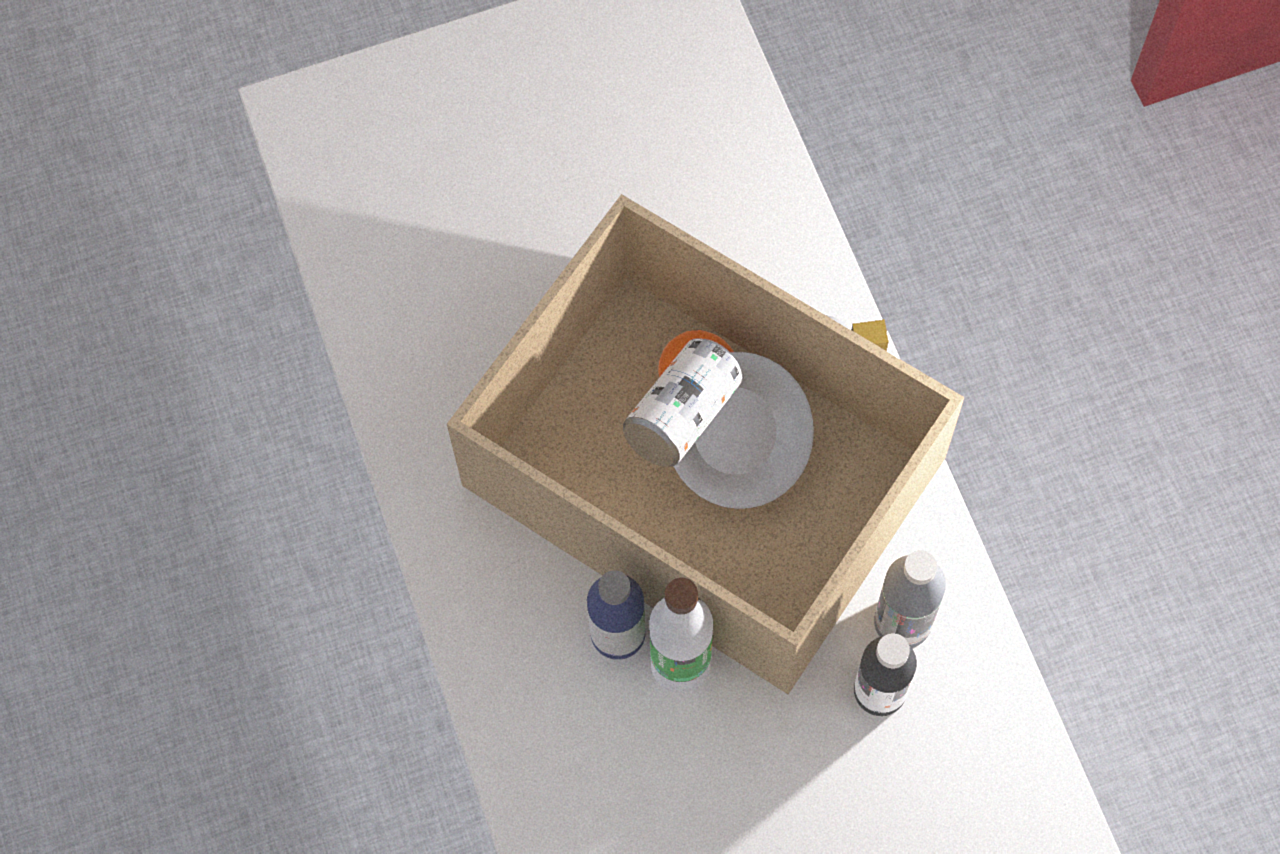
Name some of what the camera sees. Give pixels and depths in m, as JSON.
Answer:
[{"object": "bottle", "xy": [910, 597], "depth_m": 2.104}]

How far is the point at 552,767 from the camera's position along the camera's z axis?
219.1 cm

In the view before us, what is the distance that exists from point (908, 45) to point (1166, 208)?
462mm

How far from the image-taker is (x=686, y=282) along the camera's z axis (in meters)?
2.298

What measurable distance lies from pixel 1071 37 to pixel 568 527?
5.118ft

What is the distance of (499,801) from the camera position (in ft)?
7.148

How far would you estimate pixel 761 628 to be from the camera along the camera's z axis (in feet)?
6.819

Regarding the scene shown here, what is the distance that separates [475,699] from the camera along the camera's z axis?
2218 mm

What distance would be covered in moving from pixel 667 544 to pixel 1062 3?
150.4 cm

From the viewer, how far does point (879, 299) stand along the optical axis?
322.5 centimetres

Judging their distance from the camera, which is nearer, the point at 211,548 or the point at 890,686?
the point at 890,686

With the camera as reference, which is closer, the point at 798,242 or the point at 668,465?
the point at 668,465

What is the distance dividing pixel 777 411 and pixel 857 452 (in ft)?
0.327

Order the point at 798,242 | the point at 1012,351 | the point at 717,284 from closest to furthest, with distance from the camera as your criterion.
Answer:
the point at 717,284 → the point at 798,242 → the point at 1012,351

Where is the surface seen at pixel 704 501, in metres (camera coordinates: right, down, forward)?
(0.066, 0.077, 2.290)

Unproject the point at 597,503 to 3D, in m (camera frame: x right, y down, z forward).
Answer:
(-0.044, 0.079, 2.291)

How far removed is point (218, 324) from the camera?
126.99 inches

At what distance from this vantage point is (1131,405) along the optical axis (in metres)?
3.157
